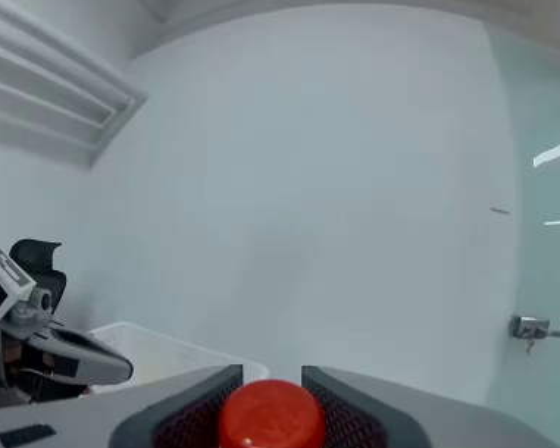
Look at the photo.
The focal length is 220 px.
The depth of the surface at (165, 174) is 106.9 centimetres.
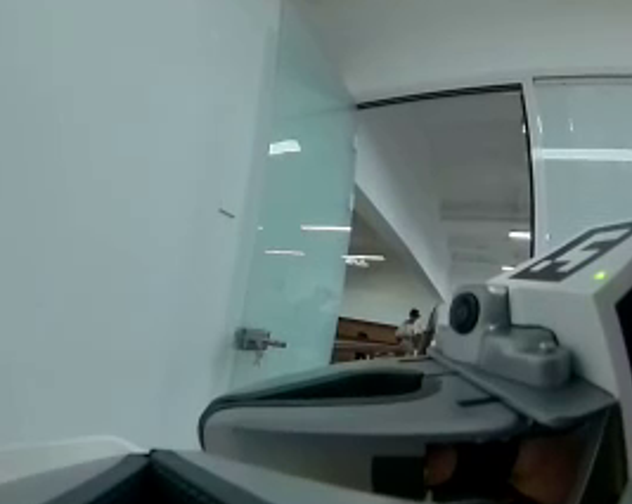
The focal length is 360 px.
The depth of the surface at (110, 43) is 74.3 centimetres.
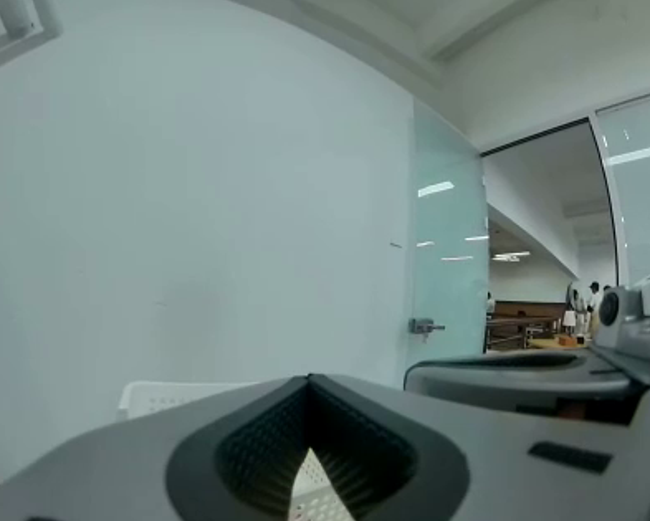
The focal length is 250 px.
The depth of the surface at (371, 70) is 130.6 centimetres.
